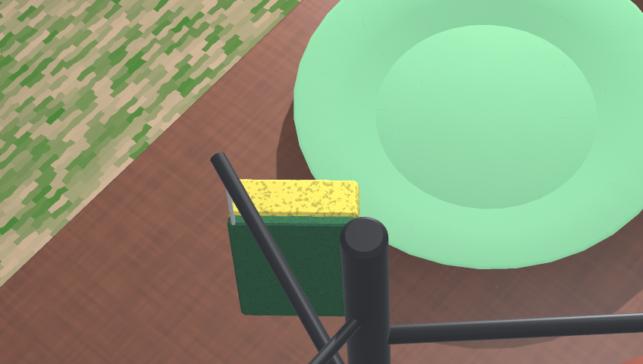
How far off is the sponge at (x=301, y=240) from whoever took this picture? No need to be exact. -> 37 in
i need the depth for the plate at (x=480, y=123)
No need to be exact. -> 46 in
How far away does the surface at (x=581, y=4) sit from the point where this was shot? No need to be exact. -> 47 in
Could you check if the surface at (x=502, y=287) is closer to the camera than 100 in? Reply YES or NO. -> YES
